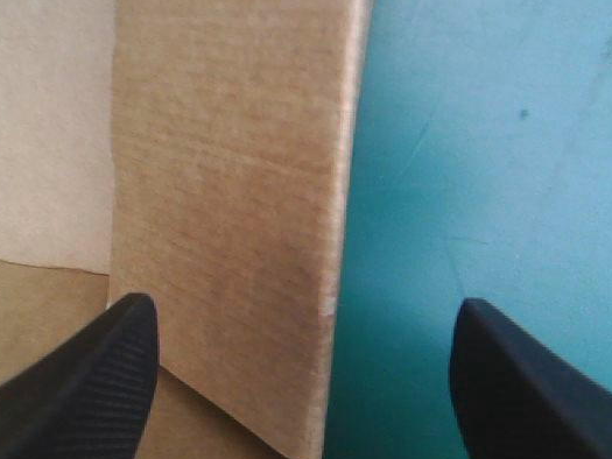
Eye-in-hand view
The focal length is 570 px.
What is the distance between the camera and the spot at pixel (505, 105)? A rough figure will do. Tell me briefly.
The camera sees the spot at pixel (505, 105) at a depth of 22 centimetres.

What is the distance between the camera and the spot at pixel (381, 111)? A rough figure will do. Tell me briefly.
The camera sees the spot at pixel (381, 111) at a depth of 22 centimetres.

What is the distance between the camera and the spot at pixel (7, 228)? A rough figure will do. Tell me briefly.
The camera sees the spot at pixel (7, 228) at a depth of 25 centimetres.

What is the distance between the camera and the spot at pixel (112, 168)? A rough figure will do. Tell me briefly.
The camera sees the spot at pixel (112, 168) at a depth of 24 centimetres.

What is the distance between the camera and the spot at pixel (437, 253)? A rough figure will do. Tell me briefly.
The camera sees the spot at pixel (437, 253) at a depth of 23 centimetres.

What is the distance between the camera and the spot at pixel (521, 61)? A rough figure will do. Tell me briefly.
The camera sees the spot at pixel (521, 61) at a depth of 21 centimetres.

